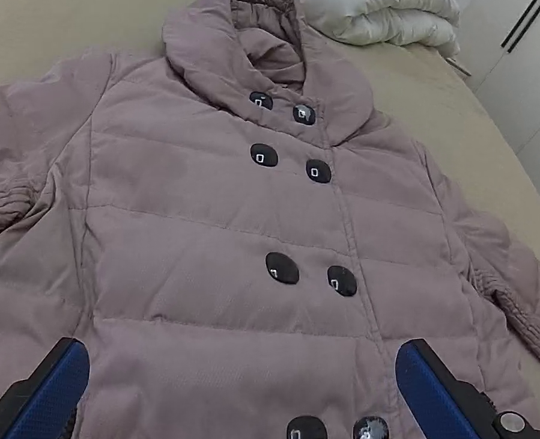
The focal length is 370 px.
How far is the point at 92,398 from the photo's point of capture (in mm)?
144

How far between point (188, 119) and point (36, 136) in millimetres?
123

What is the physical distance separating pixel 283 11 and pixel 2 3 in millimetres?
394

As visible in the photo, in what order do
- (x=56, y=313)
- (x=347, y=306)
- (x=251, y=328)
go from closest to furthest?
1. (x=56, y=313)
2. (x=251, y=328)
3. (x=347, y=306)

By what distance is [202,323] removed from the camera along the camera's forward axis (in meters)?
0.186

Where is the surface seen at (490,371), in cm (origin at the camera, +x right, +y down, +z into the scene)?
(18.2, 12.0, 24.4)

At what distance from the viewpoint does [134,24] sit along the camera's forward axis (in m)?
0.411

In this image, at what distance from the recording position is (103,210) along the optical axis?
20.9cm

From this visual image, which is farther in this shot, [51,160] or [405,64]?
[405,64]

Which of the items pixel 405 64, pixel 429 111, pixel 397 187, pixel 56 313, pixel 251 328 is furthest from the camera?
pixel 405 64

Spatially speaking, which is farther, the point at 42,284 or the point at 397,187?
the point at 397,187

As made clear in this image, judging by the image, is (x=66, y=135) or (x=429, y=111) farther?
(x=429, y=111)

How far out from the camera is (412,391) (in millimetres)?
95

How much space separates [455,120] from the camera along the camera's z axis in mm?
653

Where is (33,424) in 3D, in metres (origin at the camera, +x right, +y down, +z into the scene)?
(-0.057, 0.049, 0.066)

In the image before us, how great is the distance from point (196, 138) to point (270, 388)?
0.623 feet

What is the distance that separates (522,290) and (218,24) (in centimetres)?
43.4

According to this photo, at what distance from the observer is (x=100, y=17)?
1.296ft

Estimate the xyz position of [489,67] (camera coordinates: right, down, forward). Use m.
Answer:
(1.101, -0.759, 1.497)

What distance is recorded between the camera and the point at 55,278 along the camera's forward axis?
173 mm

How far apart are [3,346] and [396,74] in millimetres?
734

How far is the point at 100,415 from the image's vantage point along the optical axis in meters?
0.140

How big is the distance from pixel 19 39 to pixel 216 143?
0.914ft
